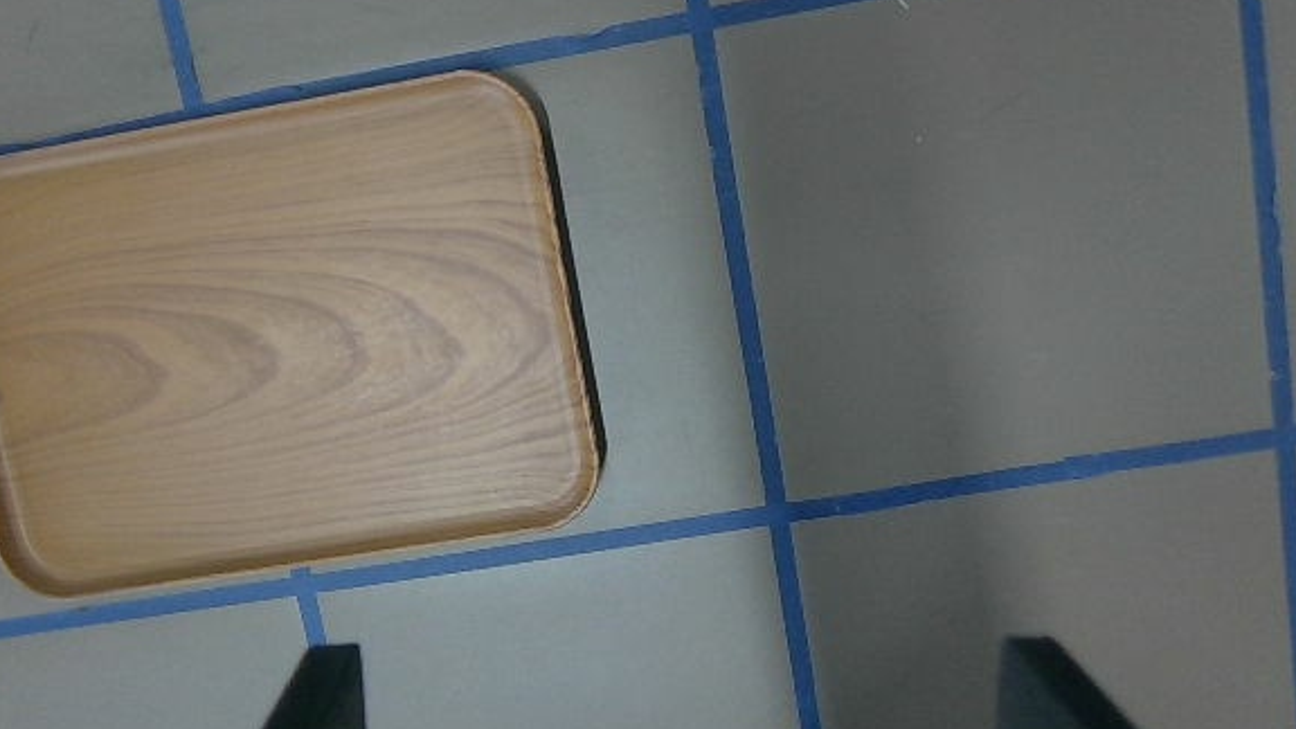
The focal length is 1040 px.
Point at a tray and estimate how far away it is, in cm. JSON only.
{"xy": [259, 336], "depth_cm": 50.7}
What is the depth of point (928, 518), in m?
0.506
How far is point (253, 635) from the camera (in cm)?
53.3
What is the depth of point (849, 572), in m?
0.512
